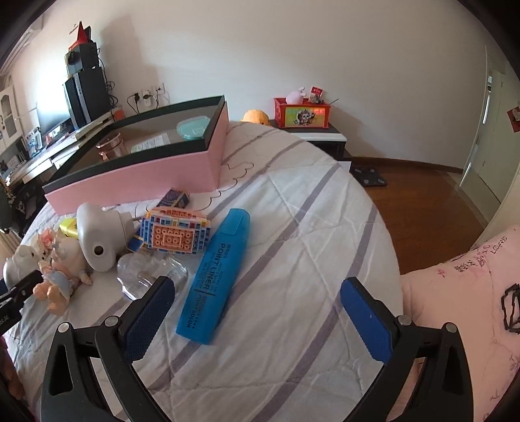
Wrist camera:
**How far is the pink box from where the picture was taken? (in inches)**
7

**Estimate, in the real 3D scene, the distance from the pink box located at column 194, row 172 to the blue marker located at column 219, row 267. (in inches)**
4

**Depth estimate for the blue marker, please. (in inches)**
5

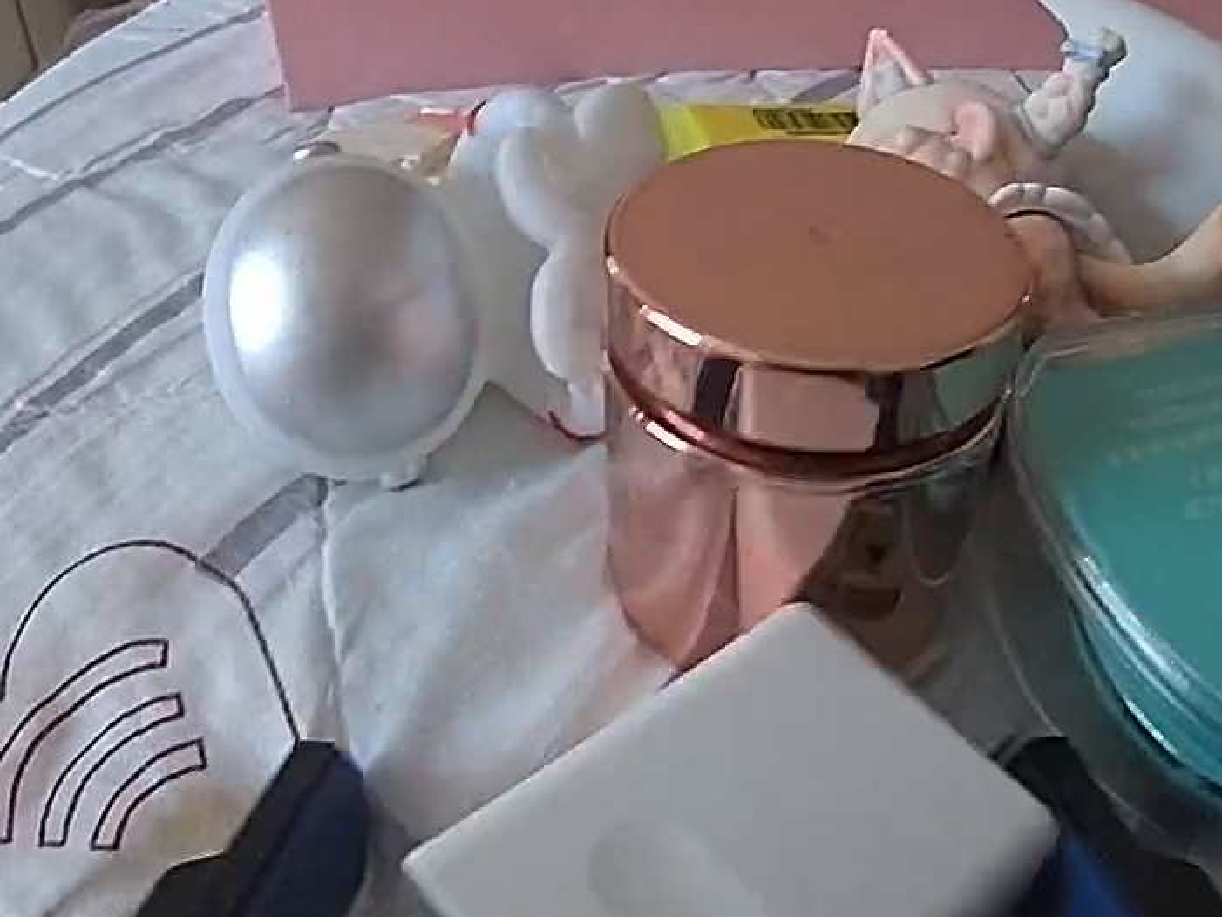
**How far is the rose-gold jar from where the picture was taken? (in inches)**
4

